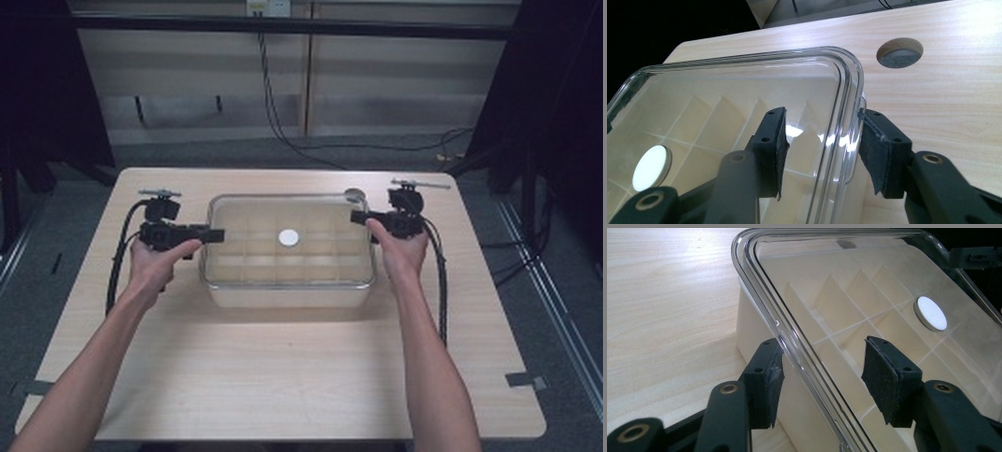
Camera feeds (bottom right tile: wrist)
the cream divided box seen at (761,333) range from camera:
5.2 inches
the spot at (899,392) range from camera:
2.8 inches
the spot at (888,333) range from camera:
8.4 inches
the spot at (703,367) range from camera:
6.5 inches
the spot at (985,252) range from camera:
9.4 inches
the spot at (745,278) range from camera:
4.0 inches
